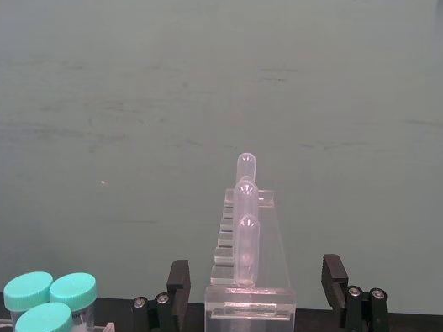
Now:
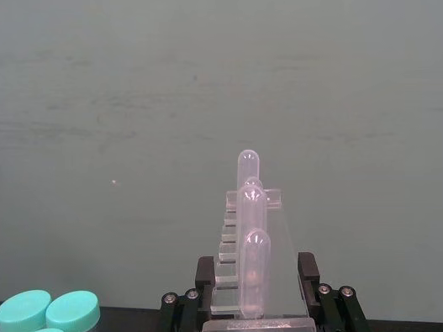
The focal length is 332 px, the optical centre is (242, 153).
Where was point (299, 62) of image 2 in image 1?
[283, 74]
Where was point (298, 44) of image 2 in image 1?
[282, 57]
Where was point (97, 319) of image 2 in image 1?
[95, 298]
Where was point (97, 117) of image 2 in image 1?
[89, 119]
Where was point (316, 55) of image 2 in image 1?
[298, 69]
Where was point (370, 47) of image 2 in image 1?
[348, 63]
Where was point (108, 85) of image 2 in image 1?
[101, 89]
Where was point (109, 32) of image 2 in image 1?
[105, 39]
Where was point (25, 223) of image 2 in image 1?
[13, 221]
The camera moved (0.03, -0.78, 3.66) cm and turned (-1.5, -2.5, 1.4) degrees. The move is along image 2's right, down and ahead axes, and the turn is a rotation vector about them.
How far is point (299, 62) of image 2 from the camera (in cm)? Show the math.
Same point in image 1: (283, 74)
Lens distortion: small
Corrected for the turn = (283, 74) rotated by (1.5, 2.5, -1.4) degrees = (296, 63)
Disparity in x = 296 - 299 = -3 px, too small to triangulate
Estimated depth ≈ 56.3 cm
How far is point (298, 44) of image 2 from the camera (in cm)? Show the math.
Same point in image 1: (282, 57)
Lens distortion: small
Corrected for the turn = (282, 57) rotated by (1.5, 2.5, -1.4) degrees = (295, 46)
Disparity in x = 295 - 298 = -3 px, too small to triangulate
Estimated depth ≈ 55.6 cm
